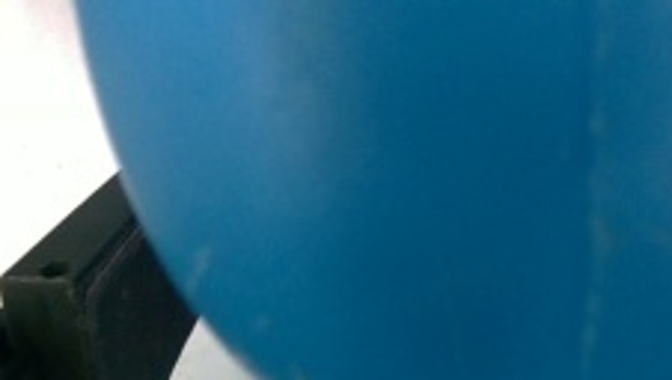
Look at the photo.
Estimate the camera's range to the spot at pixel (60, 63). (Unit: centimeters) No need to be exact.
24 cm or so.

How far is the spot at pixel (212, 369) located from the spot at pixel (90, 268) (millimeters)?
It's about 113 mm.

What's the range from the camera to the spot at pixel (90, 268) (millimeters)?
Looks like 73 mm.

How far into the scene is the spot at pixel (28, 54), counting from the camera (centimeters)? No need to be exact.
It's roughly 24 cm from the lens.

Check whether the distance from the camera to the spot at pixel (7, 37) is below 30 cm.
Yep

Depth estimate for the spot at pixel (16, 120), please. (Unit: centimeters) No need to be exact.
I'd say 23 cm.

